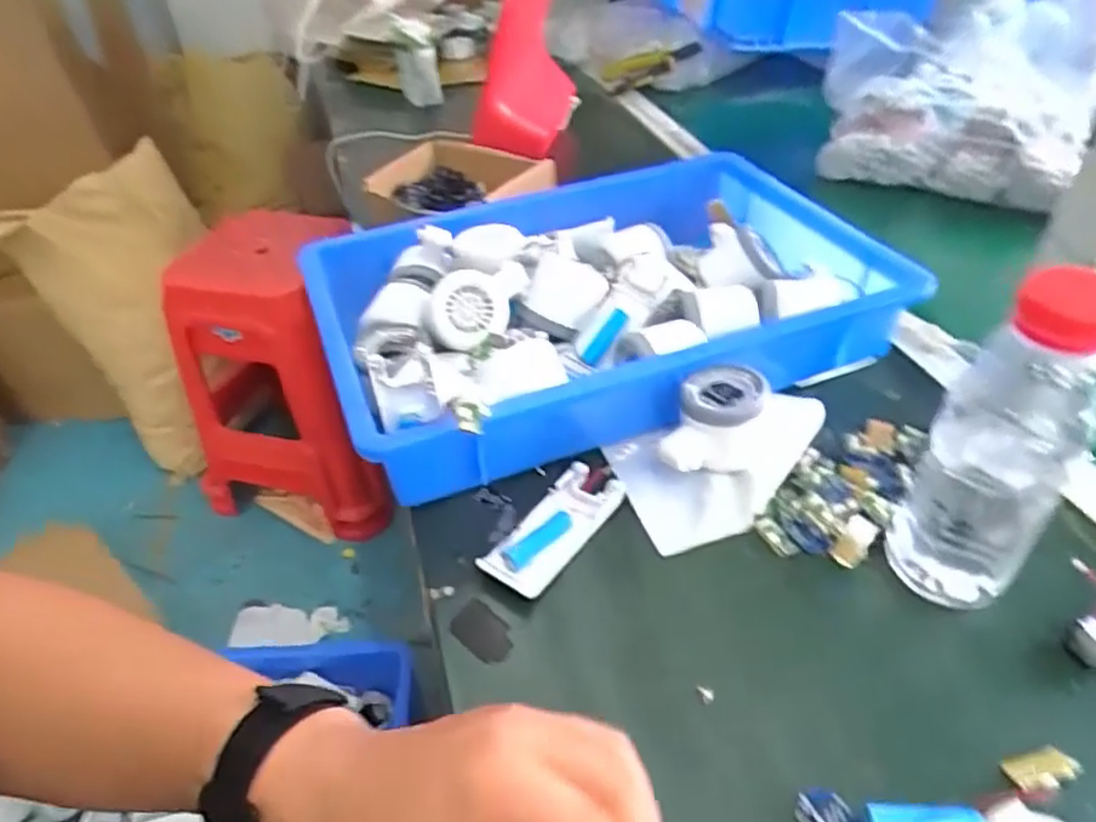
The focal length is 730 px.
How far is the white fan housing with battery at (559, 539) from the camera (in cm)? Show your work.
Endpoints: (498, 581), (610, 469)
True span ≈ 10.1 cm
Apparent span = √((610 − 498)² + (581 − 469)²) = 158 px
Depth = focal length × true span ÷ apparent span = 730 × 10.1 ÷ 158 = 46.7 cm
